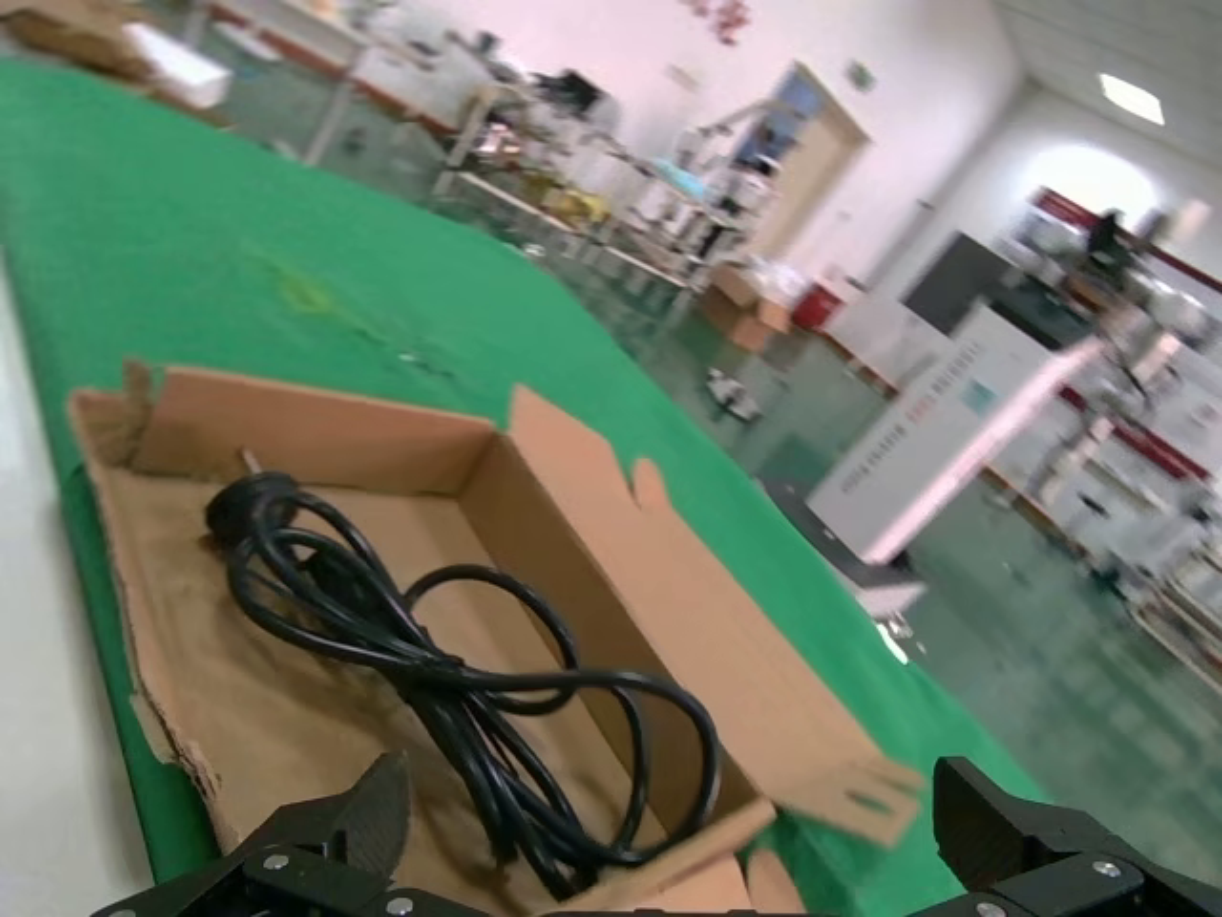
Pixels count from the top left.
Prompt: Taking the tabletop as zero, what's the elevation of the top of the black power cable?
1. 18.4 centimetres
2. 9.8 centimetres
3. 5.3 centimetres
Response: 3

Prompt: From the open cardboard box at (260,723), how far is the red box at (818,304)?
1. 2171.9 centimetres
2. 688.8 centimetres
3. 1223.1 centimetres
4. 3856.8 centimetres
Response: 2

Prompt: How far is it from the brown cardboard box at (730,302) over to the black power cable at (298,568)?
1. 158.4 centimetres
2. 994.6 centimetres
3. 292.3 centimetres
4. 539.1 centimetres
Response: 4

